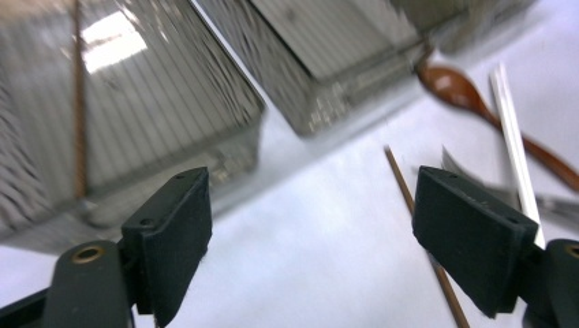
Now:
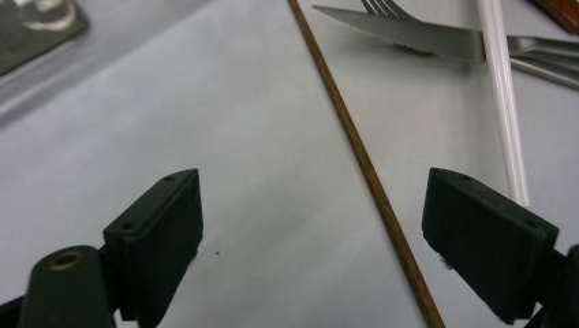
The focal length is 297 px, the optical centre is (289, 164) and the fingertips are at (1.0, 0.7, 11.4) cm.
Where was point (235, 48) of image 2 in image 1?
[353, 185]
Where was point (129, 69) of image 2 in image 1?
[282, 193]
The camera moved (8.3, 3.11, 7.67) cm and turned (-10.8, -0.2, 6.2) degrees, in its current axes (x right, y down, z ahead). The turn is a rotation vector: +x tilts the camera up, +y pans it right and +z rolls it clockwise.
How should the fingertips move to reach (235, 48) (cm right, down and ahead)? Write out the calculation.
In image 1: (353, 185)
Lens distortion: small
Corrected for the turn = (353, 185) rotated by (10.8, 0.2, -6.2) degrees = (353, 122)
Parallax in x = 353 - 235 = 118 px
Pixels from centre = 353 - 289 = 64 px
Depth = (focal length * move right - pixels from centre * move ahead) / parallax = (297 * 8.3 - 64 * 7.67) / 118 = (2465.1 - 490.88) / 118 = 1974.22 / 118 = 16.7 cm
Right of the camera = (x - centre x) * depth / focal length = (235 - 289) * 16.7 / 297 = -3.0 cm
Down from the camera = (y - centre y) * depth / focal length = (48 - 164) * 16.7 / 297 = -6.5 cm
Offset = (right, down, depth) - fingertips = (-3.0, -6.5, 16.7) - (1.0, 0.7, 11.4) = (-4.0, -7.2, 5.3) cm
Would closing now pinch that exact spot? no
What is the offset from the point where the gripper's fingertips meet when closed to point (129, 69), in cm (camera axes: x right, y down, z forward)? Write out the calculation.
In image 1: (282, 193)
Lens distortion: small
Corrected for the turn = (282, 193) rotated by (10.8, 0.2, -6.2) degrees = (283, 137)
Parallax in x = 283 - 129 = 154 px
Pixels from centre = 283 - 289 = -6 px
Depth = (focal length * move right - pixels from centre * move ahead) / parallax = (297 * 8.3 - (-6) * 7.67) / 154 = (2465.1 - (-46.02)) / 154 = 2511.12 / 154 = 16.3 cm
Right of the camera = (x - centre x) * depth / focal length = (129 - 289) * 16.3 / 297 = -8.8 cm
Down from the camera = (y - centre y) * depth / focal length = (69 - 164) * 16.3 / 297 = -5.2 cm
Offset = (right, down, depth) - fingertips = (-8.8, -5.2, 16.3) - (1.0, 0.7, 11.4) = (-9.8, -5.9, 4.9) cm
Would closing now pinch that exact spot? no
